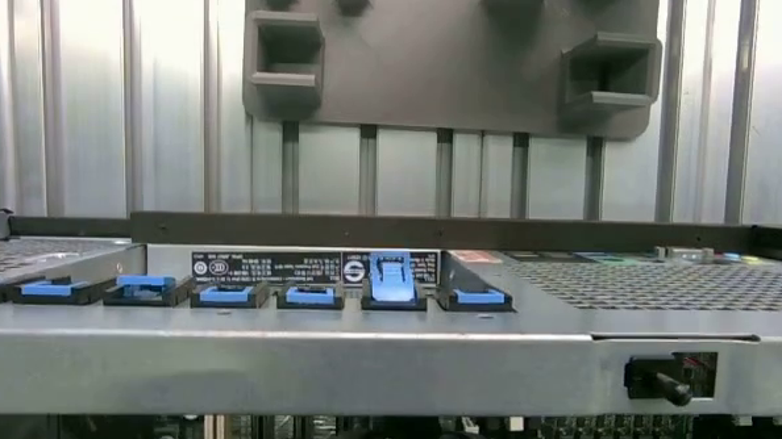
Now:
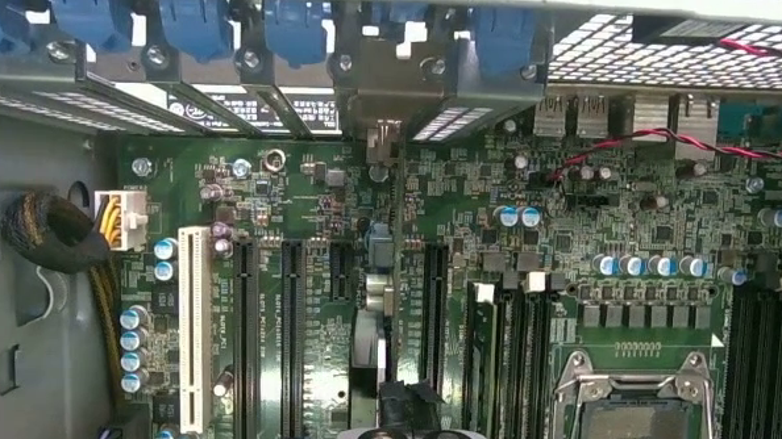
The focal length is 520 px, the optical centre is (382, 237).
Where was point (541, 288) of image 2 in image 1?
[520, 428]
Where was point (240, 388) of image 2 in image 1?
out of view
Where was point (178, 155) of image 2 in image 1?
hidden
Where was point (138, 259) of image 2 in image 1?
hidden
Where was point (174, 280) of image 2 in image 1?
[199, 416]
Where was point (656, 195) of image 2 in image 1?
hidden
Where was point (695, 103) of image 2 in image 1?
hidden
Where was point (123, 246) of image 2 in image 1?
hidden
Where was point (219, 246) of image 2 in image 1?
hidden
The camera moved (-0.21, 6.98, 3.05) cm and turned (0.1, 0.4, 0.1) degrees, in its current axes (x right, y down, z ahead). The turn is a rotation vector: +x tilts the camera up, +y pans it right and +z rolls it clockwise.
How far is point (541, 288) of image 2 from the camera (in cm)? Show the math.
Match in image 1: (520, 428)
Lens distortion: small
Without the rotation = (520, 428) rotated by (-0.1, -0.4, -0.1) degrees = (517, 428)
Disparity in y = 428 - 288 = 140 px
Pixels from centre = 428 - 237 = 191 px
Depth = (focal length × move down - pixels from centre × move ahead) / disparity = (520 × 6.98 - 191 × 3.05) / 140 = (3629.6 - 582.55) / 140 = 3047.05 / 140 = 21.8 cm
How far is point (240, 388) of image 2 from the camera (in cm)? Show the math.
Match in image 1: out of view, so can't triangulate
Estimated depth ≈ 22.5 cm
